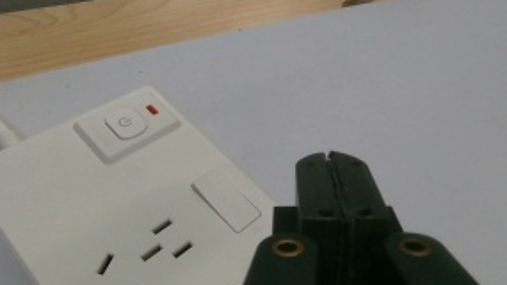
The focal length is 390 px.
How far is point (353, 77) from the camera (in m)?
0.266
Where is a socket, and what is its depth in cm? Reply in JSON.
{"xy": [128, 212], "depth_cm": 14.9}
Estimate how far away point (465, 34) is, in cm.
33.1
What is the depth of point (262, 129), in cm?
22.2
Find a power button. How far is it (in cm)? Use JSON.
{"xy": [127, 123], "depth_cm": 17.2}
